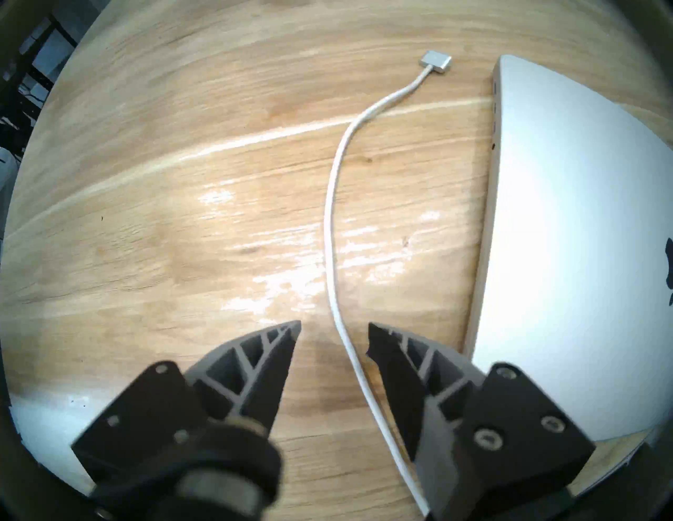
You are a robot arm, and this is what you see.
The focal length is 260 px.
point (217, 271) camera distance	14 centimetres
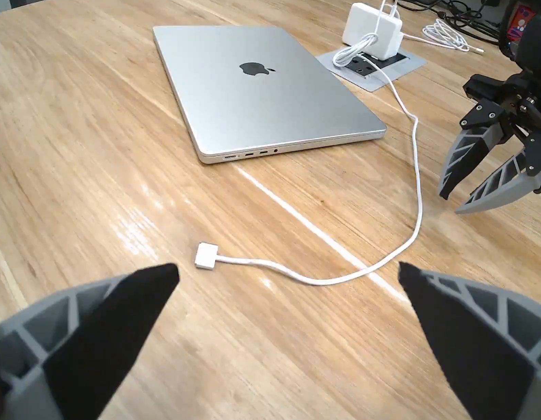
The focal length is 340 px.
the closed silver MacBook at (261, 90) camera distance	38 centimetres
